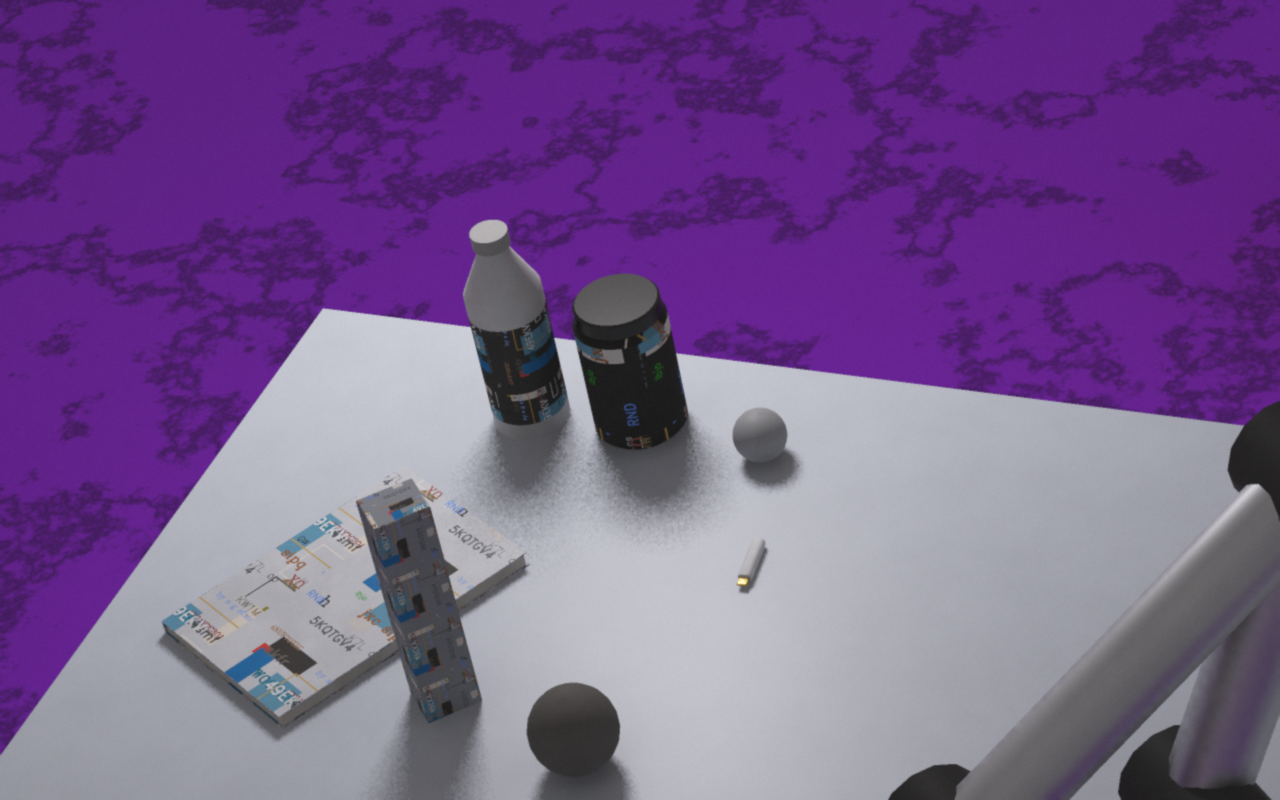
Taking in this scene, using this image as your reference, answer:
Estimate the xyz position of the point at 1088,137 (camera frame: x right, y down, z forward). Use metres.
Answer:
(0.576, -0.337, 4.716)

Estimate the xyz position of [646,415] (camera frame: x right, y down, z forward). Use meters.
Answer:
(0.005, 0.012, 2.867)

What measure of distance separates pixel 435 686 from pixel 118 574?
1752 mm

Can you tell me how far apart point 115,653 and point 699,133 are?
7.175 ft

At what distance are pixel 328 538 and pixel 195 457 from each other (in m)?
1.685

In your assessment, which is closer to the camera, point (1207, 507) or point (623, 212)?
point (1207, 507)

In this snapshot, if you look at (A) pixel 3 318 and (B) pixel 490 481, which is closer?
(B) pixel 490 481

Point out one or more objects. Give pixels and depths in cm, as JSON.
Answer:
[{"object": "plug", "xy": [751, 561], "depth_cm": 275.6}, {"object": "ball", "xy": [759, 434], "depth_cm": 282.8}]

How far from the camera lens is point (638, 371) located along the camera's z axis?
2840 millimetres

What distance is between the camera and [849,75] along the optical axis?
16.137ft

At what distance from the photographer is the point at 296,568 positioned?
2832 millimetres

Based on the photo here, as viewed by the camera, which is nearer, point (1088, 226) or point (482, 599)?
point (482, 599)

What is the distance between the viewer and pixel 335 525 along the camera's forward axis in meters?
2.865

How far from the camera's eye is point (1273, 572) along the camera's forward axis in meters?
2.135

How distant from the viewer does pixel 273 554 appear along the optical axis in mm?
2850

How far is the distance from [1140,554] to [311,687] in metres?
0.621

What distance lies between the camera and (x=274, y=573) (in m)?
2.832

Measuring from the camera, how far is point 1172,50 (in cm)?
483.7
